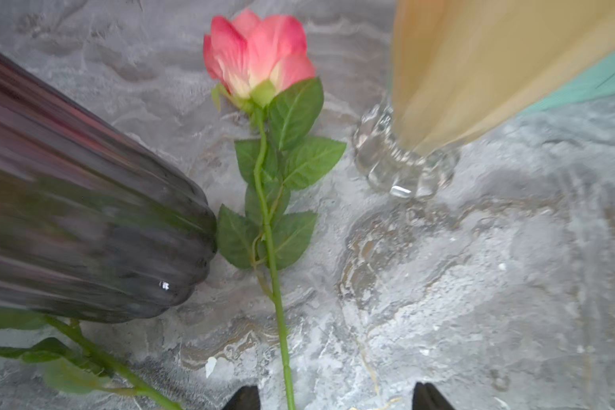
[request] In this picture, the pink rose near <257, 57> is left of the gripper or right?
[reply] That's left.
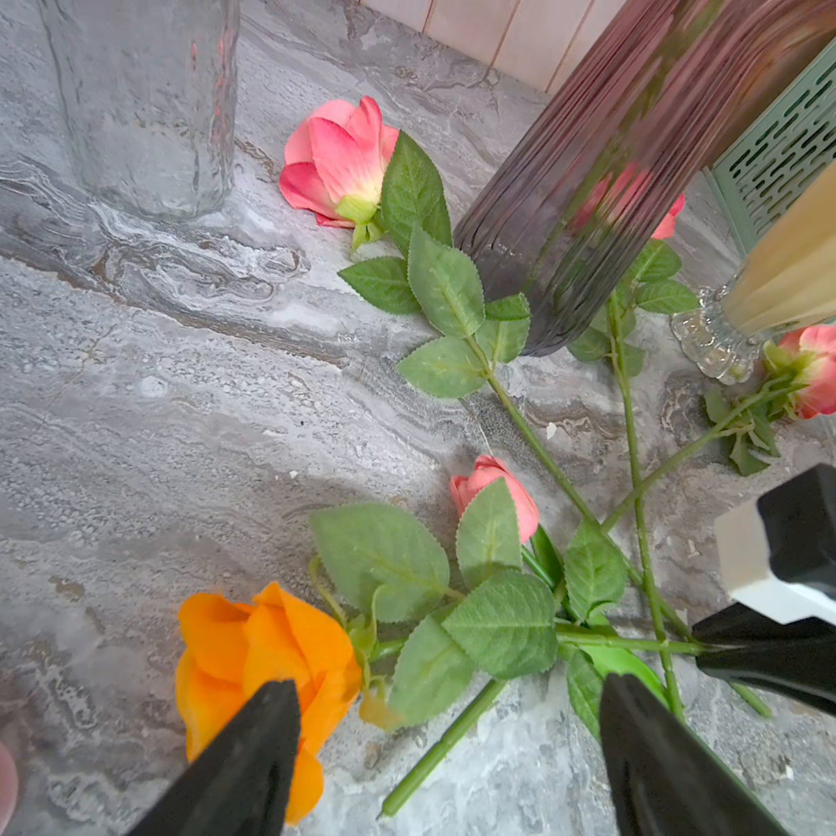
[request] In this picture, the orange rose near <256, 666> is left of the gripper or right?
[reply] That's left.
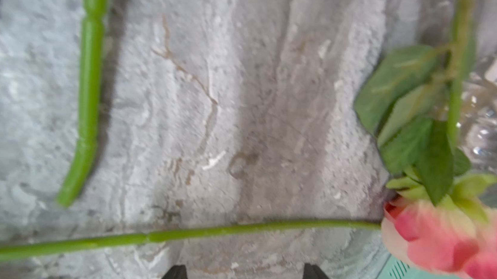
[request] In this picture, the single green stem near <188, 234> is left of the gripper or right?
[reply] That's left.
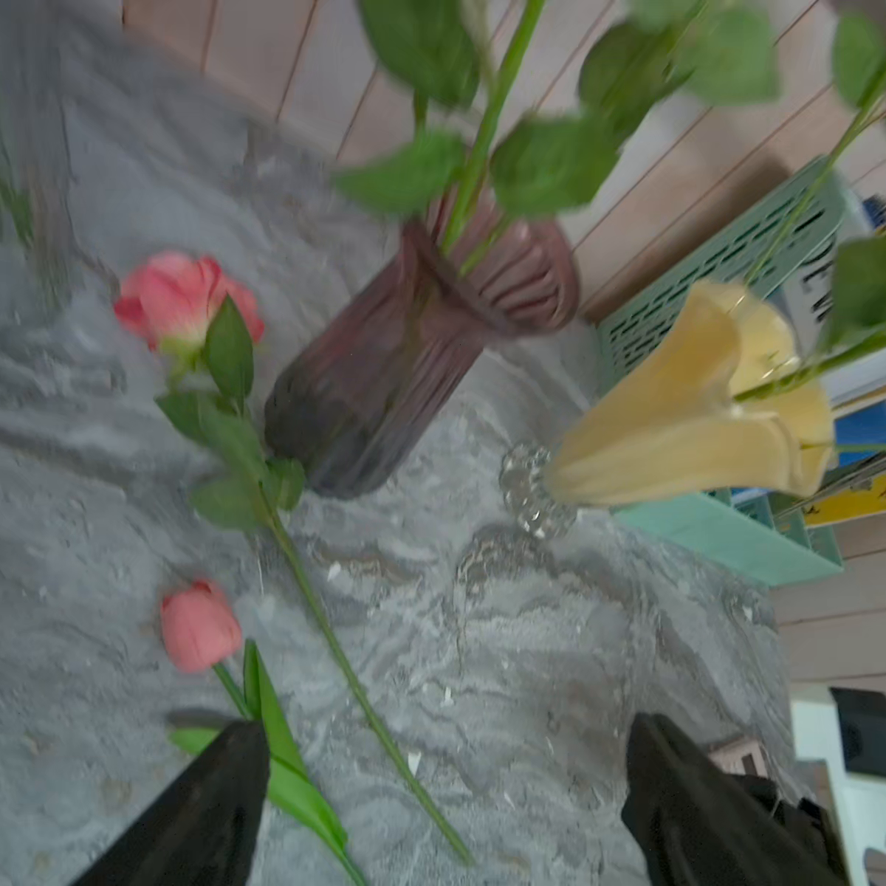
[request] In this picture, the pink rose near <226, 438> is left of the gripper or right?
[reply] That's left.
